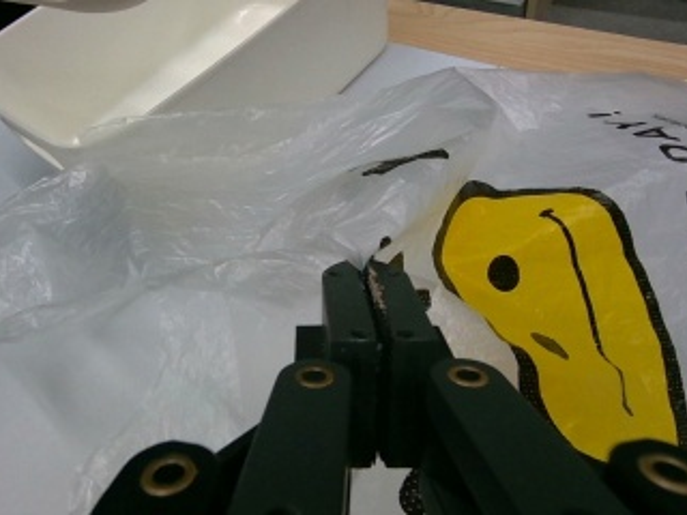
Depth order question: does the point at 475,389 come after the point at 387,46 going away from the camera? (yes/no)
No

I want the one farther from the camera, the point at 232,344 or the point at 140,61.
point at 140,61

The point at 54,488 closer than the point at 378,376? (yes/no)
No

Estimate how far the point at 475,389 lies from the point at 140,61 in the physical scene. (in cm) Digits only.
44.4

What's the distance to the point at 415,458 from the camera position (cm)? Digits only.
7.7

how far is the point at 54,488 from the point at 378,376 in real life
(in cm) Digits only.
22.9

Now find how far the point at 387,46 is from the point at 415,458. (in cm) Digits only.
37.5

